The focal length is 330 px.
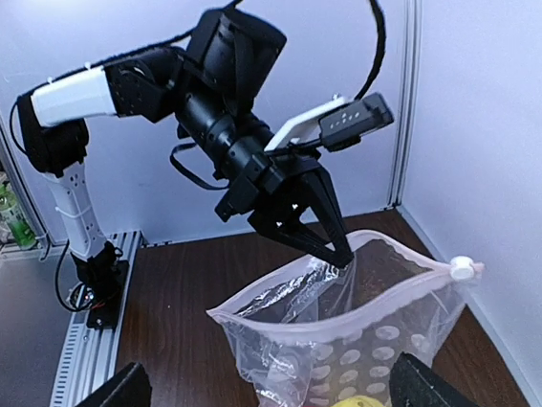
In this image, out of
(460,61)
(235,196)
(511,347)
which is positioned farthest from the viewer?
(460,61)

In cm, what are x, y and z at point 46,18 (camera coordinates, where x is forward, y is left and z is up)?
(49.2, 47.2, 39.2)

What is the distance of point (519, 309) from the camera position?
45.1 centimetres

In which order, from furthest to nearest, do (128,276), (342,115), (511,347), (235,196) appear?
(128,276) > (511,347) > (235,196) > (342,115)

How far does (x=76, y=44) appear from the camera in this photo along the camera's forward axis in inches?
21.36

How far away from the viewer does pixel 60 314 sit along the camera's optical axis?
59.0 cm

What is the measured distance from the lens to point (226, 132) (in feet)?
0.862

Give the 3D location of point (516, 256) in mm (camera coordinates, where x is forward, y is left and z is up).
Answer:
(462, -441, -94)

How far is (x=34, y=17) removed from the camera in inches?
19.01

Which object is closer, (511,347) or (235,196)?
(235,196)

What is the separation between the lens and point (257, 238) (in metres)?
0.790

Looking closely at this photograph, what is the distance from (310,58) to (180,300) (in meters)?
0.585

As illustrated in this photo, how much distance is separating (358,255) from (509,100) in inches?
17.35

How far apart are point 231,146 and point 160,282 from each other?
51.9 centimetres

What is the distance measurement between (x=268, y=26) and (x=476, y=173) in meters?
0.527

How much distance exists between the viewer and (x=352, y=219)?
2.733 ft

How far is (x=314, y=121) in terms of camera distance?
236 mm

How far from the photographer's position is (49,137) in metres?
0.380

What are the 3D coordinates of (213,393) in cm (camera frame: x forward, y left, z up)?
(46.5, 9.3, -31.1)

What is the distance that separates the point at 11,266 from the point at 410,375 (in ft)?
3.346

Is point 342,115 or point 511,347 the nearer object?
point 342,115

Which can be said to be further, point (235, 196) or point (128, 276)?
point (128, 276)

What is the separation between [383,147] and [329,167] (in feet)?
0.520
